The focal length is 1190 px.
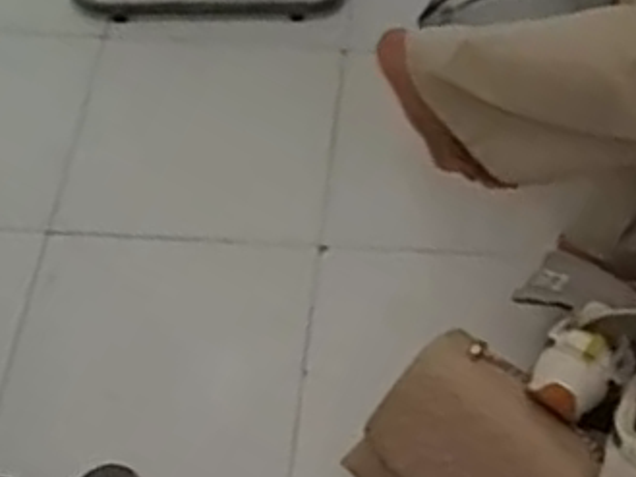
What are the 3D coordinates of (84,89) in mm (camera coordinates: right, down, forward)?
(-282, -182, 1497)

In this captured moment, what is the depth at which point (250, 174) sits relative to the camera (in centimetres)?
143.4

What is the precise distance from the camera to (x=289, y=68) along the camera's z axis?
4.899ft

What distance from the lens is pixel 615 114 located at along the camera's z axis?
1042mm

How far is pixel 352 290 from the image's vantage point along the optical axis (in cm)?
132.7

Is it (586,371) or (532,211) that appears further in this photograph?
(532,211)

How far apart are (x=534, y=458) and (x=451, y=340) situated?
0.418 feet

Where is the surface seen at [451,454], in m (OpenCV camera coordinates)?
(0.117, 0.189, 1.040)

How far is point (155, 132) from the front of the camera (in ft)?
4.812

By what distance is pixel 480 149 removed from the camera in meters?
1.153

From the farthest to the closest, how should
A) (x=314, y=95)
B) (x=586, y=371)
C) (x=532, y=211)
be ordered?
(x=314, y=95)
(x=532, y=211)
(x=586, y=371)

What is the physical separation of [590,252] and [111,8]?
2.319 feet

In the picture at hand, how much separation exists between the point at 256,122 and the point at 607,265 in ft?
1.564

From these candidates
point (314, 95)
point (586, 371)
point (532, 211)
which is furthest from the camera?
point (314, 95)

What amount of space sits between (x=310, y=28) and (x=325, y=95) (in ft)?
0.343

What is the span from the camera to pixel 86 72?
1.515 meters

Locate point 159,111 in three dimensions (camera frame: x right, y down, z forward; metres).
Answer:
(-0.190, -0.156, 1.482)

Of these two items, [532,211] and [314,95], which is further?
[314,95]

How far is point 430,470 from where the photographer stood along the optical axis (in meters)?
1.047

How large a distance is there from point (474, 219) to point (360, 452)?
36.2 cm

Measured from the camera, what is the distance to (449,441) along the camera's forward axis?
104.3 cm

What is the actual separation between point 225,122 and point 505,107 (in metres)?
0.471
